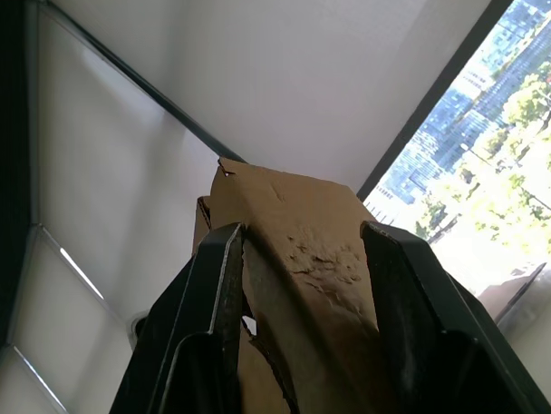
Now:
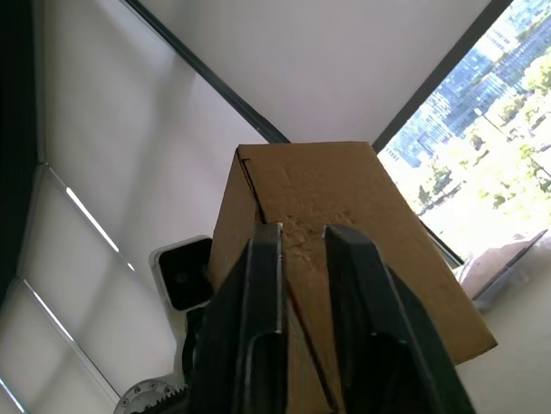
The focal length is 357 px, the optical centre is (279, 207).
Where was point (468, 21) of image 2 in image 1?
[441, 65]
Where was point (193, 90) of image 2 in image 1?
[183, 146]
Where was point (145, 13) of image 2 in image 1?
[135, 76]
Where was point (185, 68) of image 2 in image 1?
[175, 125]
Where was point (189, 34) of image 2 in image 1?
[178, 92]
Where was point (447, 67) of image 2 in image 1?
[428, 105]
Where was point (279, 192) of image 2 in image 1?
moved
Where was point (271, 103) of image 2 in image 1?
[260, 152]
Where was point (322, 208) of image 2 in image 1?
moved
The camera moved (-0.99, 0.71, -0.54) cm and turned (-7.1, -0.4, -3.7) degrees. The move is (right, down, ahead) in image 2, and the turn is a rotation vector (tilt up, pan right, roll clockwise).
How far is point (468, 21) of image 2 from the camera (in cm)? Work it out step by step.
In image 1: (441, 65)
Lens distortion: small
Without the rotation = (441, 65) rotated by (7.1, 0.4, 3.7) degrees = (464, 22)
Parallax in x = 464 - 468 = -4 px, too small to triangulate
Estimated depth ≈ 51.4 cm
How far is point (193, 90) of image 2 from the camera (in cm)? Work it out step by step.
In image 1: (183, 146)
Lens distortion: small
Without the rotation = (183, 146) rotated by (7.1, 0.4, 3.7) degrees = (188, 93)
Parallax in x = 188 - 193 = -5 px, too small to triangulate
Estimated depth ≈ 87.5 cm
